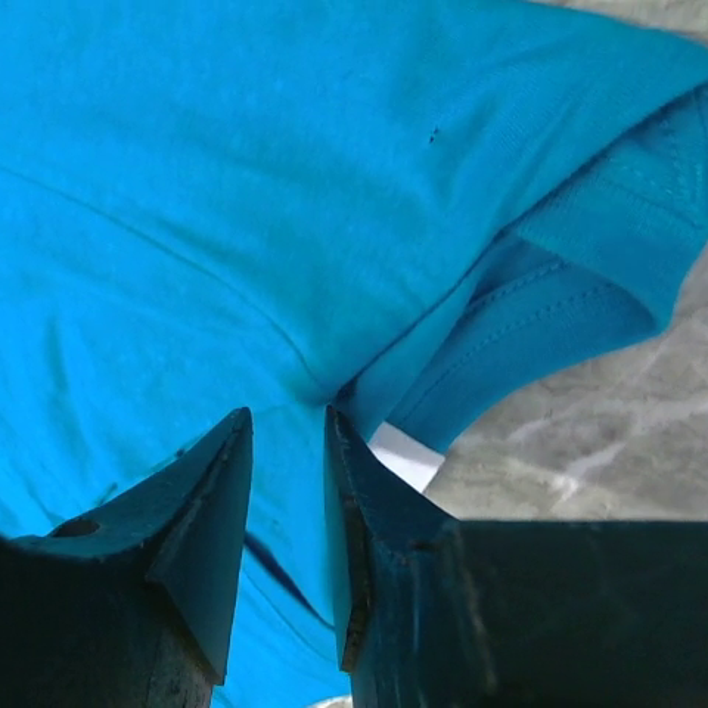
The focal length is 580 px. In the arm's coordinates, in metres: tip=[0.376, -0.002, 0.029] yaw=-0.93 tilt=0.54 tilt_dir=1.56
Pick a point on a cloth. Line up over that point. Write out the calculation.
Cloth: pixel (120, 221)
Spot straight below the gripper: (305, 399)
Offset right in the picture ≈ -0.057 m
Offset up in the picture ≈ 0.041 m
Picture right, in the arm's axes = (cos(yaw), sin(yaw)) = (cos(-0.93), sin(-0.93)) = (0.598, -0.802)
Picture up, in the arm's axes = (-sin(yaw), cos(yaw)) = (0.802, 0.598)
Move = offset right × picture right + offset up × picture up = -0.057 × (0.598, -0.802) + 0.041 × (0.802, 0.598) = (-0.001, 0.070) m
New position = tip + move = (0.376, -0.002) + (-0.001, 0.070) = (0.375, 0.068) m
Distance to move = √((-0.001)² + 0.070²) = 0.070 m
Lined up before moving (within 0.02 m)? 0.070 ≥ 0.02, so no
